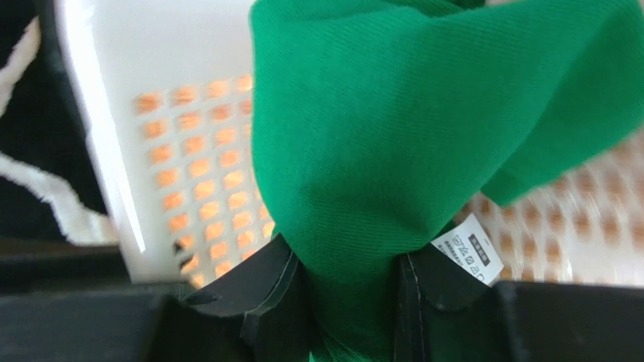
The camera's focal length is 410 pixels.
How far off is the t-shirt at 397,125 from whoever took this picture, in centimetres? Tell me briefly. The camera sees the t-shirt at 397,125 at a depth of 9.3 centimetres.
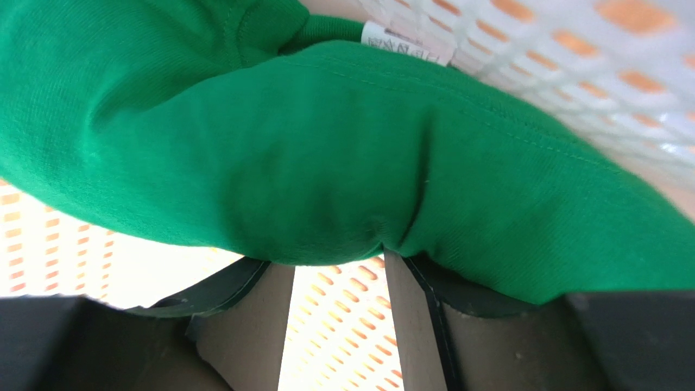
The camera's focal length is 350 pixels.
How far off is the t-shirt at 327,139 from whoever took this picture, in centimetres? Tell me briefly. The camera sees the t-shirt at 327,139 at a depth of 9.7 centimetres.
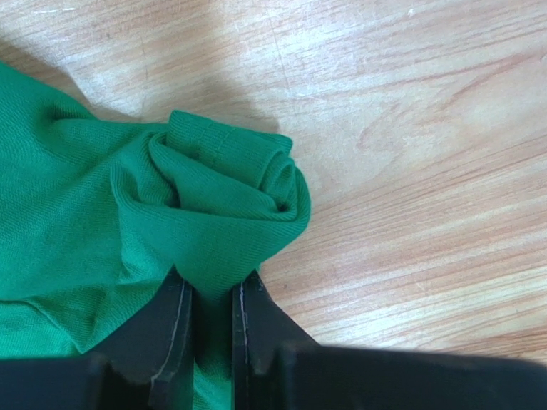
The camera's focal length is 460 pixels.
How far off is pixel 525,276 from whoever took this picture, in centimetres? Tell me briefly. The camera sees pixel 525,276 at a depth of 19.0 centimetres.
